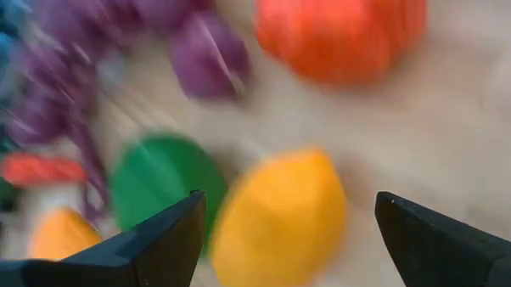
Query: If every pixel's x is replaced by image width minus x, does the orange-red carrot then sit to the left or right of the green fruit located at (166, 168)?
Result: Right.
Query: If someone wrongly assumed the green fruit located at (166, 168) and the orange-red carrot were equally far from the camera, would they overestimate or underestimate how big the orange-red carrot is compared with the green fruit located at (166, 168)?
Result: Underestimate.
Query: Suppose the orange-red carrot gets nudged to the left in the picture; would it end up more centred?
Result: No.
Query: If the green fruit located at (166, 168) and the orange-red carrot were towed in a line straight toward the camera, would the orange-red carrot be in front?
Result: No.
